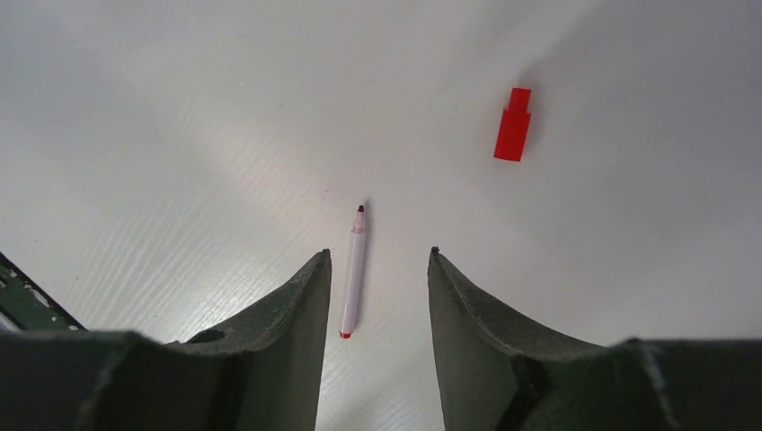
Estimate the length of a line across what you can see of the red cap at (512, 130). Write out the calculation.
True span ≈ 3.4 cm
Edges: (507, 159), (522, 87)
Span in the image = √((522 − 507)² + (159 − 87)²) = 74 px
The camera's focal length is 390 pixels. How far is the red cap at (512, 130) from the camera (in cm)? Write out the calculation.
Depth = focal length × true span ÷ span in the image = 390 × 3.4 ÷ 74 = 17.9 cm
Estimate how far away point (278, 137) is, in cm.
22.0
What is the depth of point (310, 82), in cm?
20.7
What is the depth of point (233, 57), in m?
0.213
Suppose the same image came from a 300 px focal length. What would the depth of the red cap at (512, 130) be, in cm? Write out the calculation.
Depth = focal length × true span ÷ span in the image = 300 × 3.4 ÷ 74 = 13.8 cm
